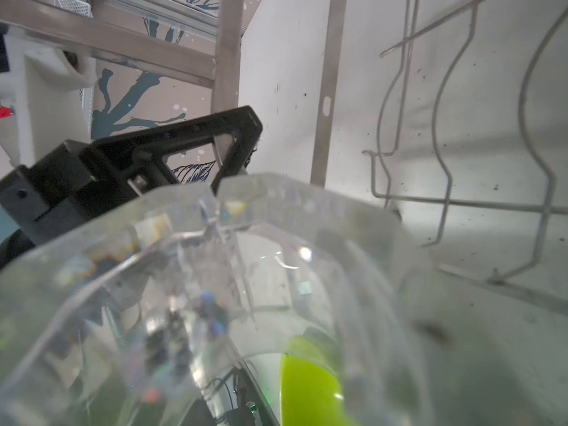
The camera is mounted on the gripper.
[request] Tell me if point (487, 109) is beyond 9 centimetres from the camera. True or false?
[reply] True.
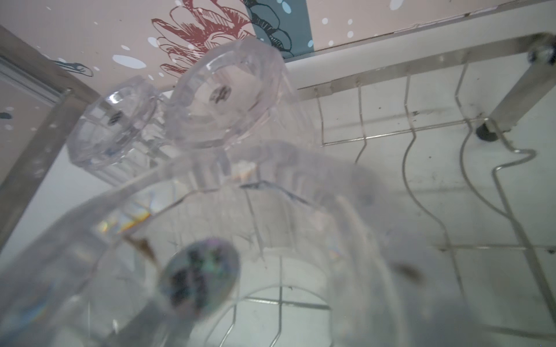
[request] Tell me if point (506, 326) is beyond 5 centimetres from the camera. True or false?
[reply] True.
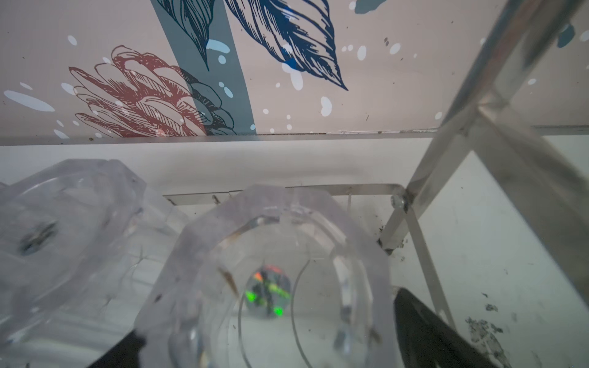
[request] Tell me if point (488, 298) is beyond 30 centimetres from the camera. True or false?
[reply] False.
